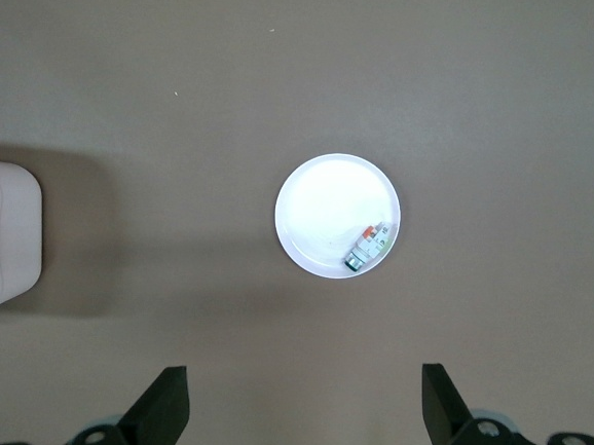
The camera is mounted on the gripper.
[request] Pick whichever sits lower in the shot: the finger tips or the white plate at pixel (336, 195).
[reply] The finger tips
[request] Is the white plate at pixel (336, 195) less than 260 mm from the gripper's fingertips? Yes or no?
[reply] No
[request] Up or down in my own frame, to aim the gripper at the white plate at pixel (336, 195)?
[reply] Up
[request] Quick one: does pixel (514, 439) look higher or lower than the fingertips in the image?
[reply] Lower
